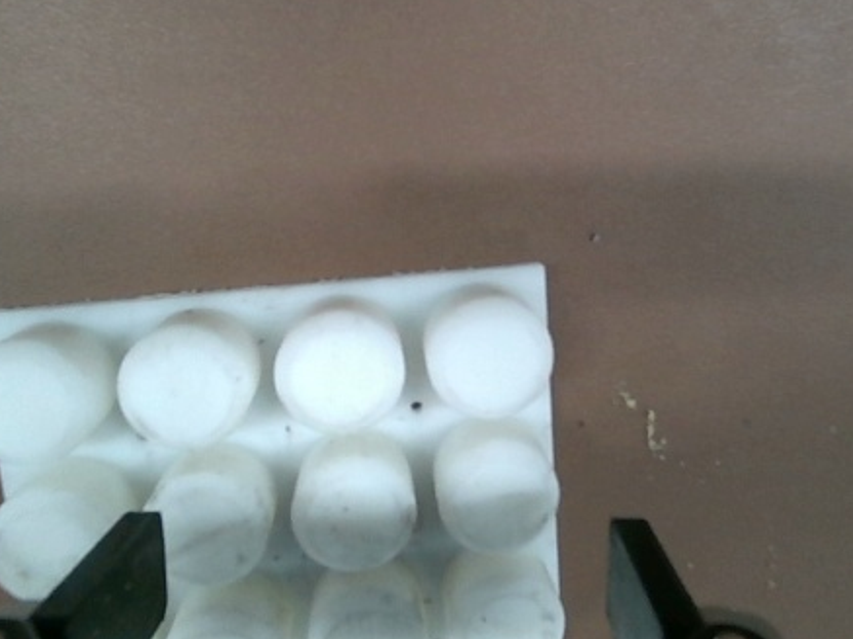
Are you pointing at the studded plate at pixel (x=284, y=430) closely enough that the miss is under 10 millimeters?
no
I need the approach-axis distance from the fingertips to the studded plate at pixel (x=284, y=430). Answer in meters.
0.014
